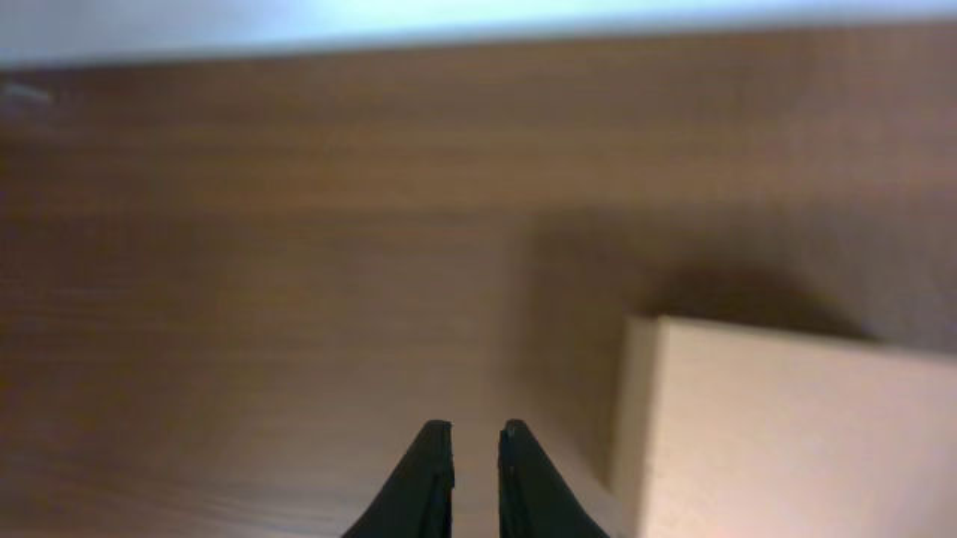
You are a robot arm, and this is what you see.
remaining gripper advance to the container at (x=793, y=435):
12 cm
left/right shift for the container at (x=793, y=435):
Right by 16 cm
